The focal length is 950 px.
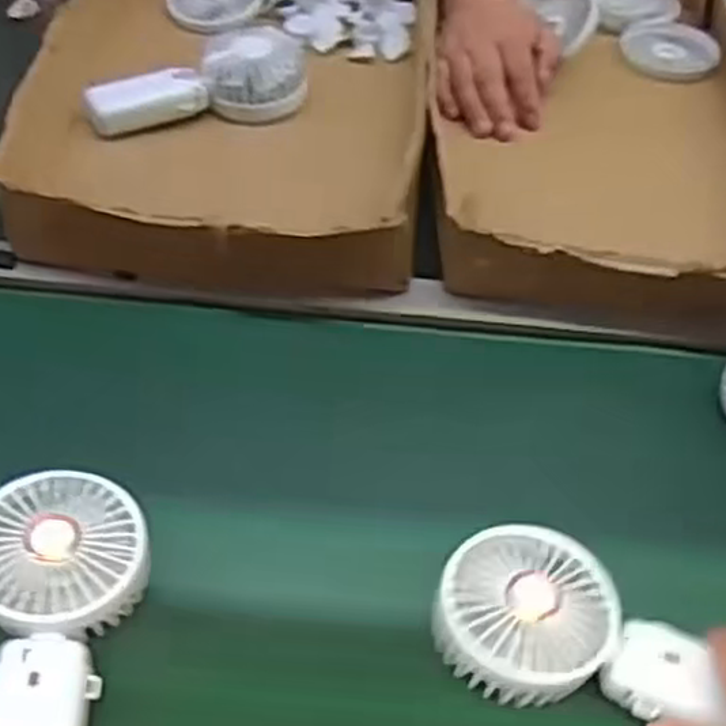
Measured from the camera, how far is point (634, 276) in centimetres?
64.4

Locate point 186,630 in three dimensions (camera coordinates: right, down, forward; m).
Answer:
(-0.101, 0.153, 0.520)

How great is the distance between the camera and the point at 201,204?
0.665 metres

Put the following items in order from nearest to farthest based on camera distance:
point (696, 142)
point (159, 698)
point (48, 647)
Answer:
point (48, 647) < point (159, 698) < point (696, 142)

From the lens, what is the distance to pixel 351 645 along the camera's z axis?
0.553 m

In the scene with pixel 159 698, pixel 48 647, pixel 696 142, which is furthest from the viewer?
pixel 696 142

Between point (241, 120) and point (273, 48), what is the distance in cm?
6.7

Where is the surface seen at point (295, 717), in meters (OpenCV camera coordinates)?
(-0.040, 0.208, 0.530)

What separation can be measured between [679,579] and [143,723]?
31.7 cm

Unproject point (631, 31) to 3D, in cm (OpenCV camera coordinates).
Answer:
(25.4, -30.7, 97.7)

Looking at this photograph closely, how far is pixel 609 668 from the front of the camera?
17.84 inches

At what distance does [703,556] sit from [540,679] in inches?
6.39

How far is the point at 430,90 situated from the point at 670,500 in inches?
15.86

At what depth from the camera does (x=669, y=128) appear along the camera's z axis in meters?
0.865

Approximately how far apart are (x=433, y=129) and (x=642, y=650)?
430 millimetres

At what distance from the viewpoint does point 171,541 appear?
20.80 inches

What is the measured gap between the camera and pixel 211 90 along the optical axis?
81.6cm

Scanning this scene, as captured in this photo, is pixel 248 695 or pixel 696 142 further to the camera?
pixel 696 142

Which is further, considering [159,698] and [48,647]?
[159,698]

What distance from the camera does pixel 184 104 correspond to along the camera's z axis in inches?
32.04

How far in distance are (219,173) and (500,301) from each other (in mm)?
227

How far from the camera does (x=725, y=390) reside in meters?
0.628
